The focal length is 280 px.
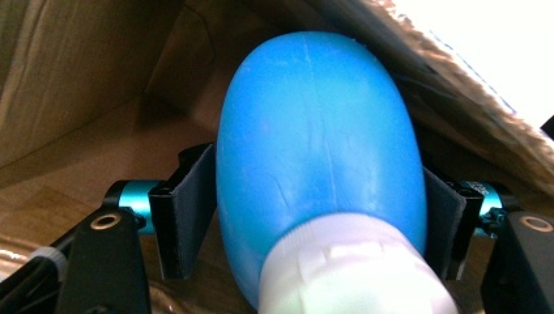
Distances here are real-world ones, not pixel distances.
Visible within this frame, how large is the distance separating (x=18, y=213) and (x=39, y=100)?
3.3 cm

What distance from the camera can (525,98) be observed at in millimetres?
238

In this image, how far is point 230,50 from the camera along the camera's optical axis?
0.677 feet

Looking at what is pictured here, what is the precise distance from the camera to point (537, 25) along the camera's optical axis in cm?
21.5

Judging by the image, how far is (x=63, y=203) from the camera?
0.088 m

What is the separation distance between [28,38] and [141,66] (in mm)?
106

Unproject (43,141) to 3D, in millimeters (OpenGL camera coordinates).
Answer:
(-82, 5, -98)

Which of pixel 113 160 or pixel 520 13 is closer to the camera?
pixel 113 160

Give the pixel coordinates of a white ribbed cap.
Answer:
(352, 271)

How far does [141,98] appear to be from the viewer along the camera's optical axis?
0.192 meters

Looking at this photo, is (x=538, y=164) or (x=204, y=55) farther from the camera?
(x=204, y=55)

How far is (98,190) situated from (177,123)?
0.100m

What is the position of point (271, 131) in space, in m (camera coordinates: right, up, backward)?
(-0.001, 0.006, -0.066)

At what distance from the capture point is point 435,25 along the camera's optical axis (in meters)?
0.211

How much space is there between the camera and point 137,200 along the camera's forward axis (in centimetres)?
7.2

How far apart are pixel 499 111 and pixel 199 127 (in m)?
0.187

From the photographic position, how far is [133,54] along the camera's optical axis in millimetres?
144
